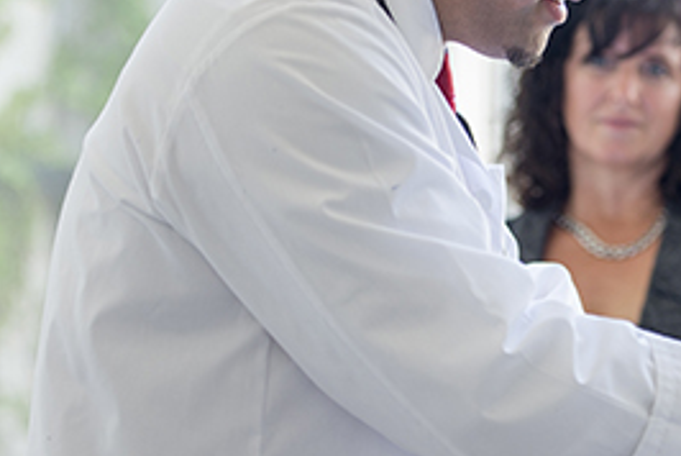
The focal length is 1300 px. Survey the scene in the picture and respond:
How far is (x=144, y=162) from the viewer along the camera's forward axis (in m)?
1.22

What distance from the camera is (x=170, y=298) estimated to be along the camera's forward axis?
1.26 m

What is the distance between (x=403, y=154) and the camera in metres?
1.16

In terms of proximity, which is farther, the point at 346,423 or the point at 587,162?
the point at 587,162

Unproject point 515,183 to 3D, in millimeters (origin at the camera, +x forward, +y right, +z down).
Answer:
(2346, 319, -81)

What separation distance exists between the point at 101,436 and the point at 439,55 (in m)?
0.54

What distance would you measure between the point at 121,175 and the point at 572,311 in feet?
1.48

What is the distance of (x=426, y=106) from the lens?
52.0 inches

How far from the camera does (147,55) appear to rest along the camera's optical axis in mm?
1267

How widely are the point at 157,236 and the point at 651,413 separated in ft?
1.60

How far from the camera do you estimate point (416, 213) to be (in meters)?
1.16

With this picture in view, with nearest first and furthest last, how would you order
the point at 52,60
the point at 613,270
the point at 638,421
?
the point at 638,421
the point at 613,270
the point at 52,60

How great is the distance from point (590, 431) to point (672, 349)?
4.5 inches

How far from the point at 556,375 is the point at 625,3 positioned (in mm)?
1202

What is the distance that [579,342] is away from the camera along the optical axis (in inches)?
44.9

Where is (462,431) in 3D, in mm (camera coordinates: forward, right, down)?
(1126, 105, 175)

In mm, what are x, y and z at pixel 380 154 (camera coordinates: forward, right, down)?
(1156, 36, -65)

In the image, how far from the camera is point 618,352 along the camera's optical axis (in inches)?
45.1

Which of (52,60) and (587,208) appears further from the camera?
(52,60)

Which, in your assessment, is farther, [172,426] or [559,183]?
[559,183]

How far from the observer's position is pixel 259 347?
1.24m

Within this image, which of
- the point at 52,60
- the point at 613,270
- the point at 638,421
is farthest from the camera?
the point at 52,60

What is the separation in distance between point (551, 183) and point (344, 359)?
1.21 meters
